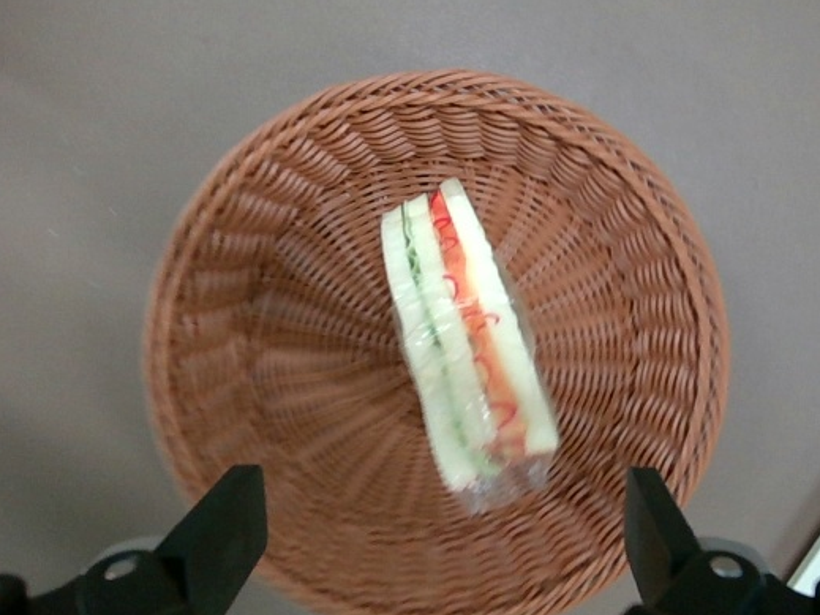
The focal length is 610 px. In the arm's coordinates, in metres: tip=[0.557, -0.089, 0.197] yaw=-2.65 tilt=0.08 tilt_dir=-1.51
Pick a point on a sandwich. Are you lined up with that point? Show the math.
Sandwich: pixel (460, 343)
Where the gripper would land: (457, 392)
Error right in the image ≈ 0.001 m
Error up in the image ≈ 0.017 m
Image right, in the arm's axes = (cos(yaw), sin(yaw)) = (cos(-2.65), sin(-2.65)) = (-0.882, -0.472)
Image up, in the arm's axes = (-sin(yaw), cos(yaw)) = (0.472, -0.882)
Move = error right × image right + error up × image up = 0.001 × (-0.882, -0.472) + 0.017 × (0.472, -0.882) = (0.007, -0.015) m
New position = tip + move = (0.557, -0.089) + (0.007, -0.015) = (0.564, -0.104) m
Distance to move = √(0.007² + (-0.015)²) = 0.017 m
Lined up (within 0.02 m)? 0.017 < 0.02, so yes
